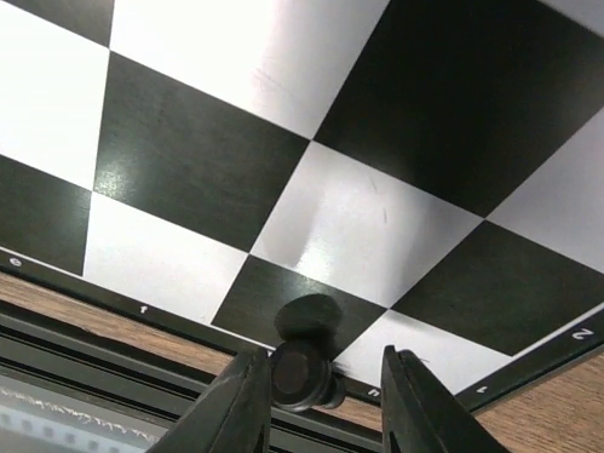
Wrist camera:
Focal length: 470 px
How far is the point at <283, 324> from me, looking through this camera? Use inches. I'd say 4.4 inches.
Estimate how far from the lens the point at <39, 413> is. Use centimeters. The point at <39, 413> sits about 22.1 centimeters away.
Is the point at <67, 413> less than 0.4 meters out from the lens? Yes
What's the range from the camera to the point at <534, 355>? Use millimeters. 103 millimeters, roughly.
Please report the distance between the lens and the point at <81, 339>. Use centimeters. Its depth is about 17.3 centimeters.
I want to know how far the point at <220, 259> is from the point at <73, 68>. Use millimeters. 45 millimeters or so.
